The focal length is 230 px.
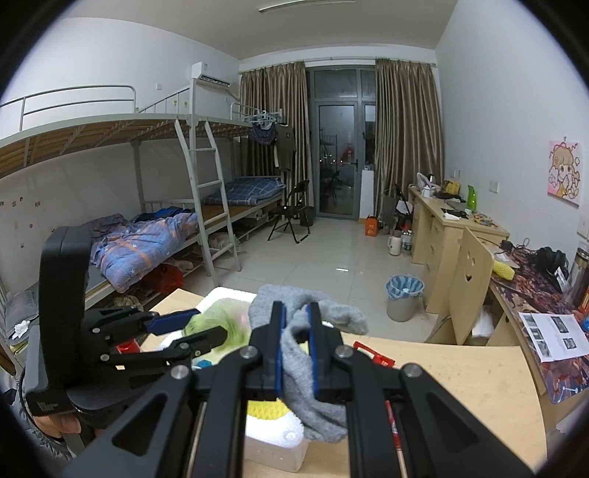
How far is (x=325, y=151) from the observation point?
135.42 inches

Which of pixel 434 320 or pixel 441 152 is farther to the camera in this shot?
pixel 441 152

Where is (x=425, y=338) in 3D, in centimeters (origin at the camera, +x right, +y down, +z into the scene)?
(89.2, 60.5, 127.0)

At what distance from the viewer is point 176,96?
216.7cm

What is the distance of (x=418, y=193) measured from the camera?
2.27 meters

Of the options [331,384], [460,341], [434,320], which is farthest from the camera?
[434,320]

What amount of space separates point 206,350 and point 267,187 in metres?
3.29

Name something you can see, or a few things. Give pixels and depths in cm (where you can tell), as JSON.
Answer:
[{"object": "grey sock", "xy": [299, 322], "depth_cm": 11.1}, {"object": "red packet", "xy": [376, 355]}]

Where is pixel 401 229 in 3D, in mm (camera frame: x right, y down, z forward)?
(1337, -265, 2614)

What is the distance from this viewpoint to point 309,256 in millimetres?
2485

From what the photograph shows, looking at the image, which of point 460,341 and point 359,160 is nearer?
point 460,341

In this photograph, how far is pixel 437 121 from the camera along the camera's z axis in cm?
243.2

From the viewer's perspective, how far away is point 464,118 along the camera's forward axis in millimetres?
1674

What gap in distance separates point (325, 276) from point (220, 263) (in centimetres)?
111.4

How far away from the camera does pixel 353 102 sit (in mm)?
2962

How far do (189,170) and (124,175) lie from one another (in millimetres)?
1104

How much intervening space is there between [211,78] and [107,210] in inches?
94.39

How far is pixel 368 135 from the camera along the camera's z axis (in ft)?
10.19
